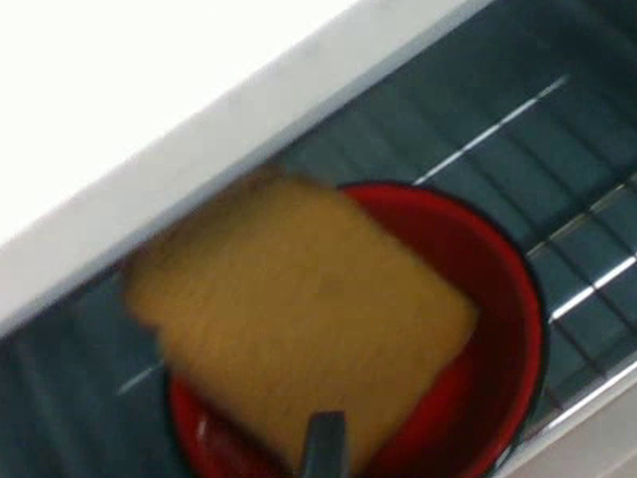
Along the viewing direction, how far away is the spot at pixel (328, 287)? [mm]
=> 405
In this picture, how far from the camera is the spot at pixel (583, 23)? [mm]
=> 564
Which is closest to the camera between the spot at pixel (386, 407) and the spot at pixel (521, 166)?
=> spot at pixel (386, 407)
